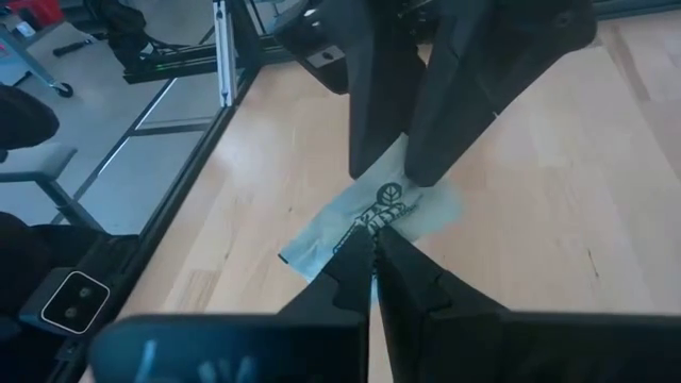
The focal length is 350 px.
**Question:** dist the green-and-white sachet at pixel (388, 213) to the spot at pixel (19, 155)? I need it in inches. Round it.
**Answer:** 40

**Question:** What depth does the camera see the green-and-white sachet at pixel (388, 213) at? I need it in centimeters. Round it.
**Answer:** 11

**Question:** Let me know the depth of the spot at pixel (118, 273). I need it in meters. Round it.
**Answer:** 0.34

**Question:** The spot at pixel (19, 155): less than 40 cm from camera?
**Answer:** No

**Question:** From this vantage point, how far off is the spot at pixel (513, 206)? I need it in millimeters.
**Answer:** 291

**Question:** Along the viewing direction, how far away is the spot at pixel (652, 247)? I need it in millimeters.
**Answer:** 242

